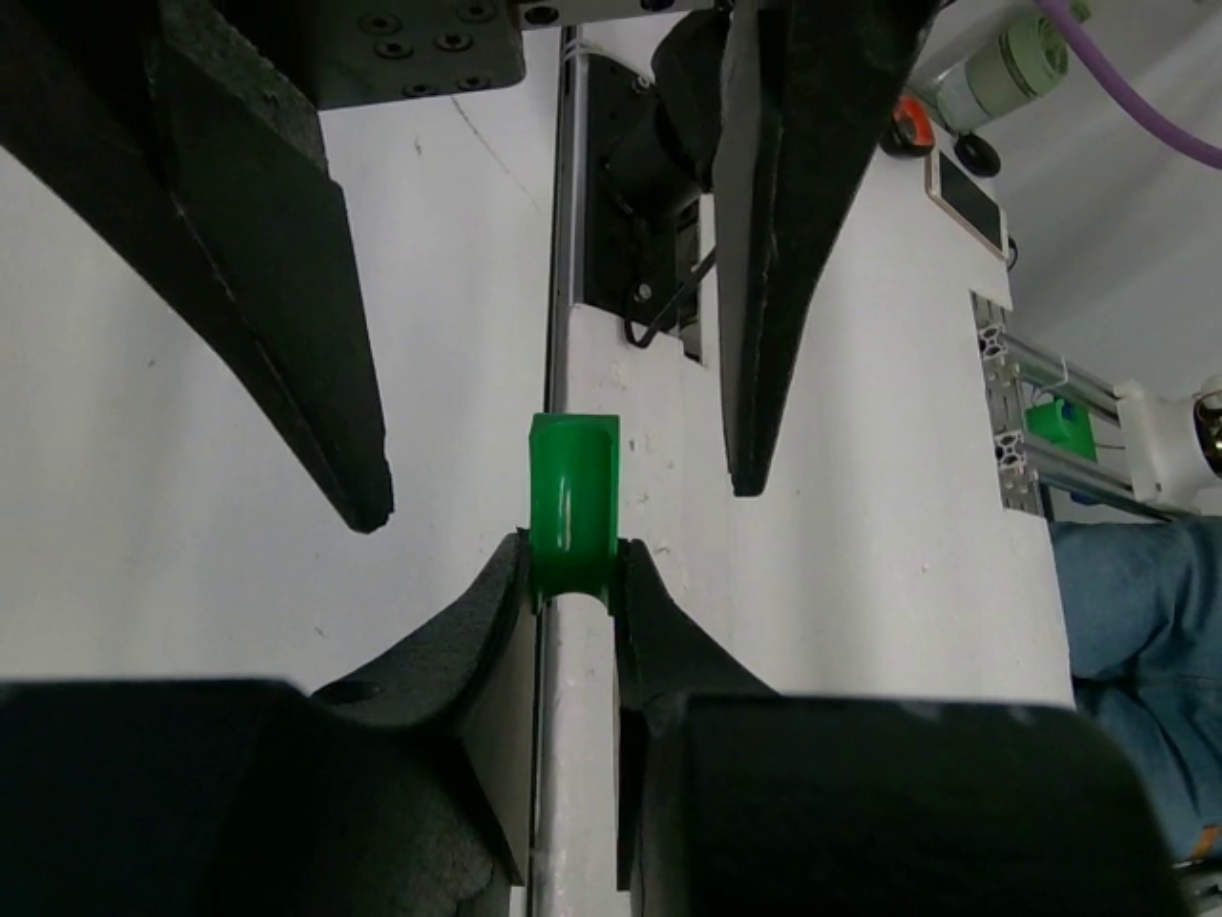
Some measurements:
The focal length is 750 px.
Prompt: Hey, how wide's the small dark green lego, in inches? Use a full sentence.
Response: Measured across, the small dark green lego comes to 0.6 inches.

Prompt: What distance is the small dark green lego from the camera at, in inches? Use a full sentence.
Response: In this image, the depth of the small dark green lego is roughly 5.2 inches.

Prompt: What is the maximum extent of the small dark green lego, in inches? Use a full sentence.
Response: Physically, the small dark green lego is about 1.3 inches in length.

